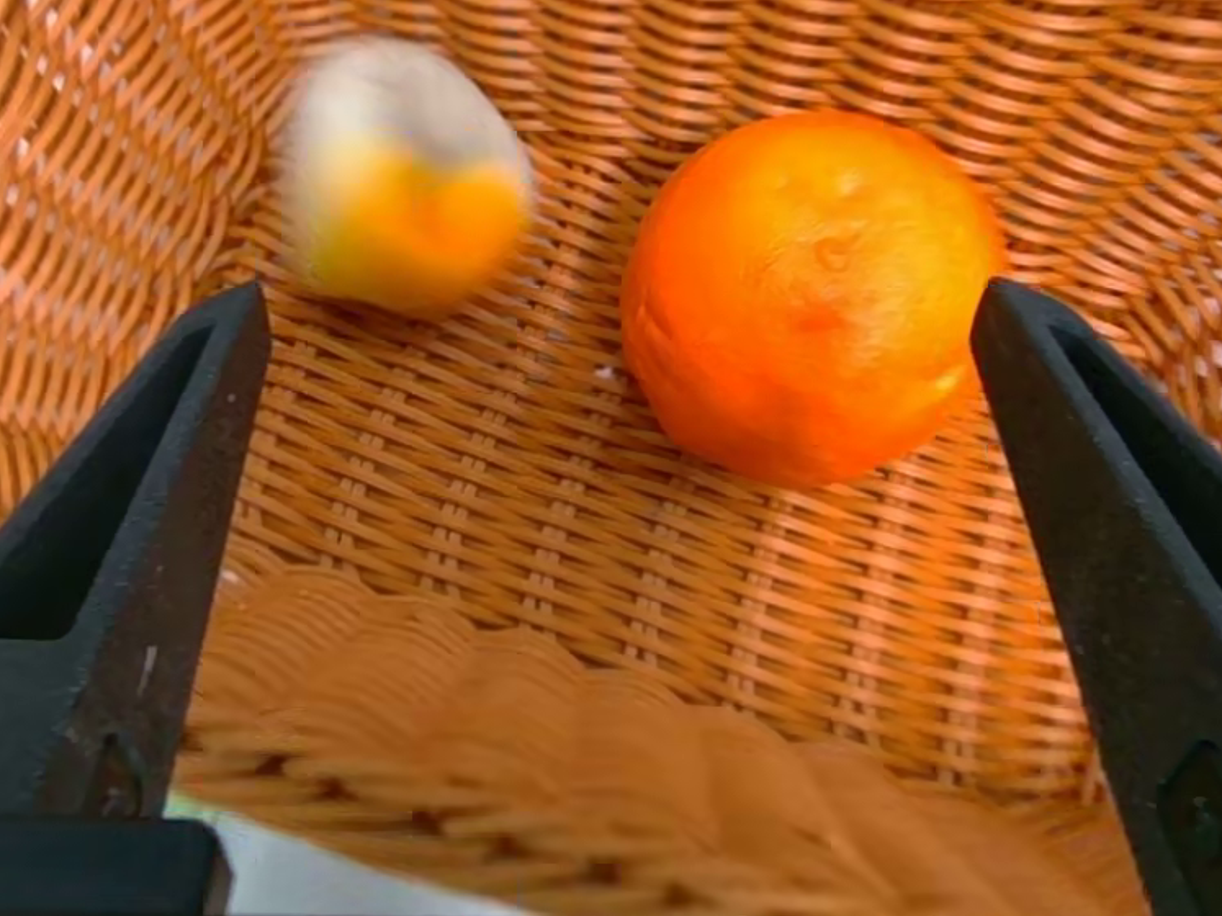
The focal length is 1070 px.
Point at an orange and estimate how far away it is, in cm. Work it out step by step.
Pixel: (818, 249)
Endpoints: (764, 480), (851, 115)
Span in the image = √((851 − 764)² + (480 − 115)²) = 375 px
Real span ≈ 7.0 cm
Depth = focal length × real span / span in the image = 1070 × 7.0 / 375 = 20.0 cm
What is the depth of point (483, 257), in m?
0.239
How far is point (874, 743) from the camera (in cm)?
22.4
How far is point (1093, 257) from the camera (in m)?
0.250
